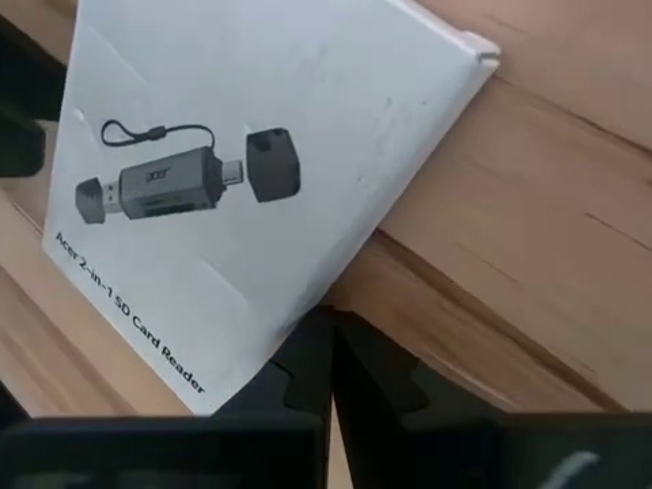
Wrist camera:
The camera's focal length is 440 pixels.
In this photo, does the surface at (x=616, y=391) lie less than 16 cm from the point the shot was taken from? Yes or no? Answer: yes
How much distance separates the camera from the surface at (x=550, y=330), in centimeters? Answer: 8.7
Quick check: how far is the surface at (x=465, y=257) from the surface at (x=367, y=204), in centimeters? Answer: 2.2
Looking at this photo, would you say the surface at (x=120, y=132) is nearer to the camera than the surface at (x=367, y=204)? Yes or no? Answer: no
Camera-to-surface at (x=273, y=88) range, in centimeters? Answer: 8.8
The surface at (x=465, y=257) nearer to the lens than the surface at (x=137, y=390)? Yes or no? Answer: yes
